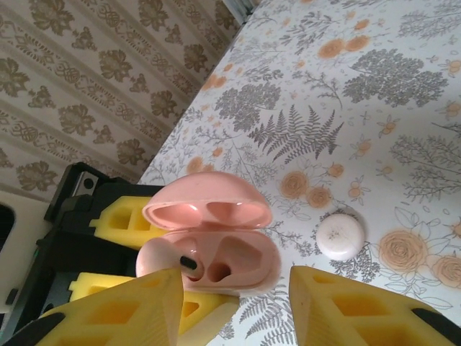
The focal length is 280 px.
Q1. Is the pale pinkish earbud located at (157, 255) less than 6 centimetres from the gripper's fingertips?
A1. yep

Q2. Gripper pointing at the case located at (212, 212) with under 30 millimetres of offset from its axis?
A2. yep

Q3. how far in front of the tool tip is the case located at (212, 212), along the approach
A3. 1.4 centimetres

